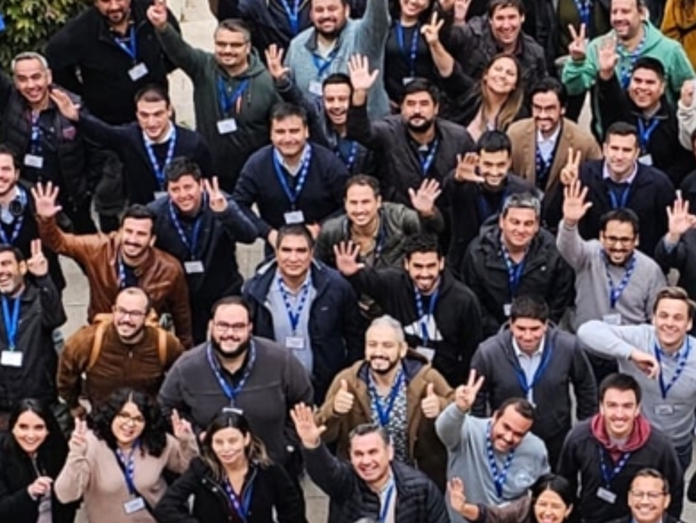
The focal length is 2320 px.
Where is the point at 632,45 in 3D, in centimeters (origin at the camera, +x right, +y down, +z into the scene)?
(147, -112, 1203)

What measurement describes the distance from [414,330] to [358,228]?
0.60 metres

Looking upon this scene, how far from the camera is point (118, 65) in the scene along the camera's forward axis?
12.7 metres

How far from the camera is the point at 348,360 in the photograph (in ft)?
36.8

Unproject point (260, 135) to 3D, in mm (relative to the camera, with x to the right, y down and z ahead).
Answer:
(-459, -667, 12450)

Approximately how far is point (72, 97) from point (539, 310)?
3251mm

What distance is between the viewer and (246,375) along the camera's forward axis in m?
10.5

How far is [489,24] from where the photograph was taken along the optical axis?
12432 mm

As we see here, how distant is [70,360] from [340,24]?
8.43 feet

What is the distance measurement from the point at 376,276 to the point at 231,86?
6.34 ft

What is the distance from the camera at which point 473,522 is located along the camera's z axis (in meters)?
10.2

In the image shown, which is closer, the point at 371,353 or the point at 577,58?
the point at 371,353

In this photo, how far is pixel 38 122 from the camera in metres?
12.1

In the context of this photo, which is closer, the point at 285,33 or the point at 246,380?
the point at 246,380

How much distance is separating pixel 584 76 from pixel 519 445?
291 centimetres

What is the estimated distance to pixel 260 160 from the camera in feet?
38.2

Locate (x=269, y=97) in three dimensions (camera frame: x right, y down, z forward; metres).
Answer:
(-0.41, -0.86, 12.36)

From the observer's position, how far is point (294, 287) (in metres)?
10.9

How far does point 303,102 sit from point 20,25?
78.3 inches

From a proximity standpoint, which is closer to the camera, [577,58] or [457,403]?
[457,403]

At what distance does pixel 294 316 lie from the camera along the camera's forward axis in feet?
35.9
